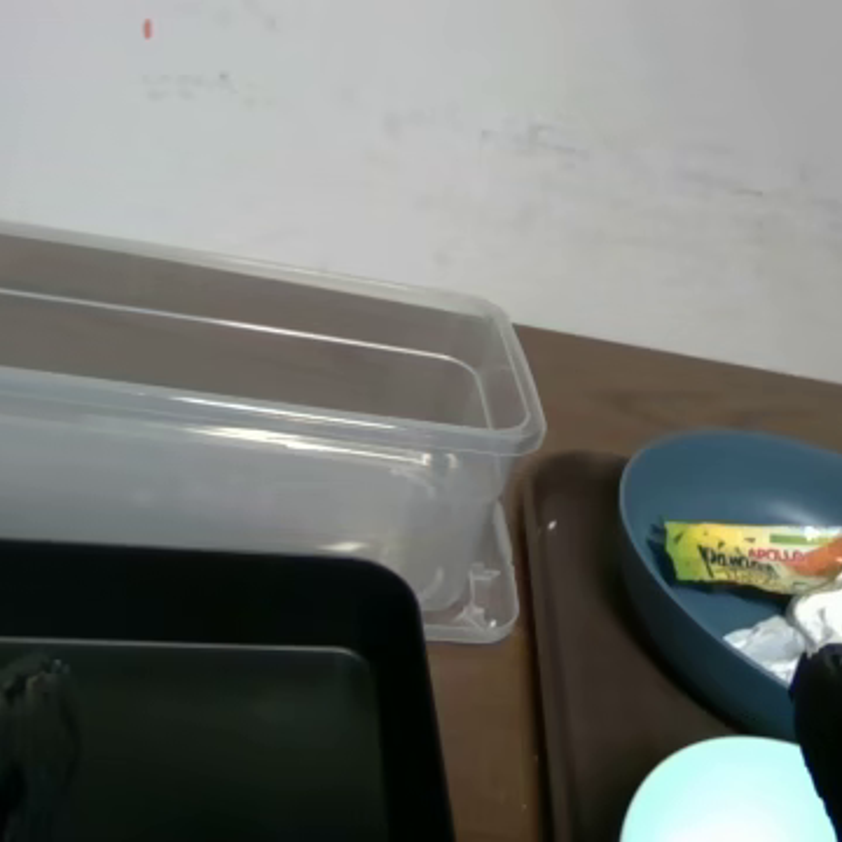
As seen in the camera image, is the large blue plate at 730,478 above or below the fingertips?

above

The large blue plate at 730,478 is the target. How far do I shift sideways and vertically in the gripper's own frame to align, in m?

0.165 right, 0.141 down

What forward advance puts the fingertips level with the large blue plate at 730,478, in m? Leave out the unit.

0.292

